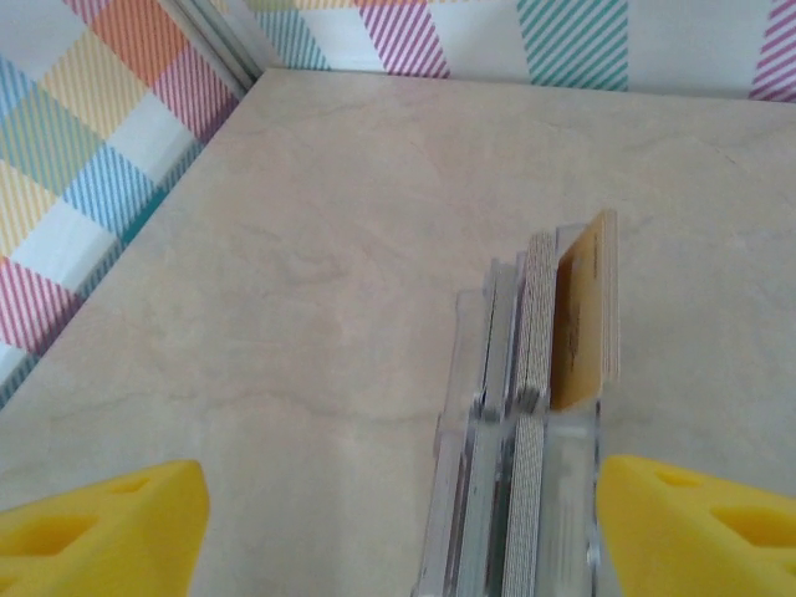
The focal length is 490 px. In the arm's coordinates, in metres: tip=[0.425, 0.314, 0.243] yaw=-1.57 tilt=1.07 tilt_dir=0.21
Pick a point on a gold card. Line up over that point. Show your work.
Gold card: pixel (582, 326)
Going straight down, the gripper lands at: (516, 548)
Error right in the picture ≈ 0.044 m
Error up in the picture ≈ 0.090 m
Picture right, in the arm's axes = (cos(yaw), sin(yaw)) = (cos(-1.57), sin(-1.57)) = (0.001, -1.000)
Picture up, in the arm's axes = (-sin(yaw), cos(yaw)) = (1.000, 0.001)
Move = error right · picture right + error up · picture up = 0.044 · (0.001, -1.000) + 0.090 · (1.000, 0.001) = (0.090, -0.044) m
Goal = tip + move = (0.425, 0.314) + (0.090, -0.044) = (0.515, 0.270) m
Length of the move = √(0.090² + (-0.044)²) = 0.100 m
Lined up already (within 0.02 m)? 0.100 ≥ 0.02, so no
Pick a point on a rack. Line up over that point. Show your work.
Rack: pixel (498, 498)
Going straight down, the gripper lands at: (516, 548)
Error right in the picture ≈ -0.009 m
Error up in the picture ≈ 0.023 m
Picture right, in the arm's axes = (cos(yaw), sin(yaw)) = (cos(-1.57), sin(-1.57)) = (0.001, -1.000)
Picture up, in the arm's axes = (-sin(yaw), cos(yaw)) = (1.000, 0.001)
Move = error right · picture right + error up · picture up = -0.009 · (0.001, -1.000) + 0.023 · (1.000, 0.001) = (0.023, 0.009) m
Goal = tip + move = (0.425, 0.314) + (0.023, 0.009) = (0.448, 0.323) m
Length of the move = √(0.023² + 0.009²) = 0.025 m
Lined up already (within 0.02 m)? 0.025 ≥ 0.02, so no
